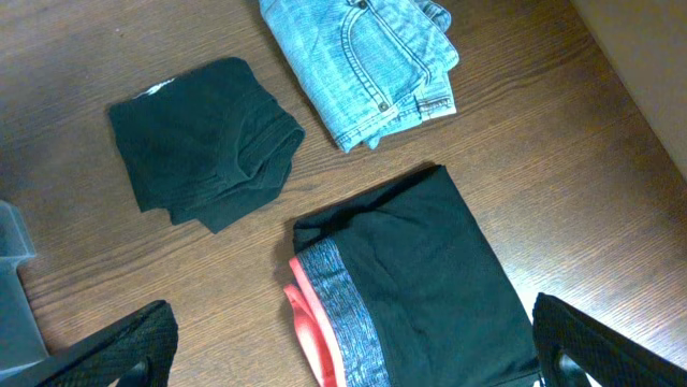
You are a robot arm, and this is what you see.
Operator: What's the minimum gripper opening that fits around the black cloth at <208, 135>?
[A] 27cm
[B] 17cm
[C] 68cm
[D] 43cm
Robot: B
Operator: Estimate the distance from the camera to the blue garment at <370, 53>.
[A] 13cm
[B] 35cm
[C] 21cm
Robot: B
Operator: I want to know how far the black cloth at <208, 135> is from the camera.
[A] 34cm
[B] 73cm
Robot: A
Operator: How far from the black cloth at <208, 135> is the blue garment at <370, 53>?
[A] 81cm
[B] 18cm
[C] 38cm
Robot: B
